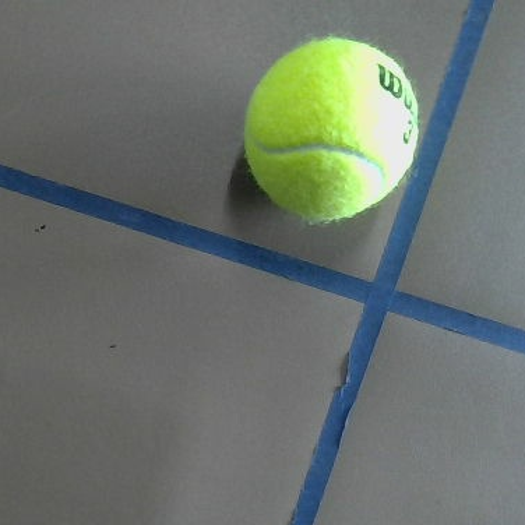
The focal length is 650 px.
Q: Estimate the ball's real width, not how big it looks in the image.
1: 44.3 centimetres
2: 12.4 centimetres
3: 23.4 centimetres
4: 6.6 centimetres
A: 4
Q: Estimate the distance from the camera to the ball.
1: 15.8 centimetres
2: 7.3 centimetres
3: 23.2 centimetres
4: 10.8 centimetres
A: 3
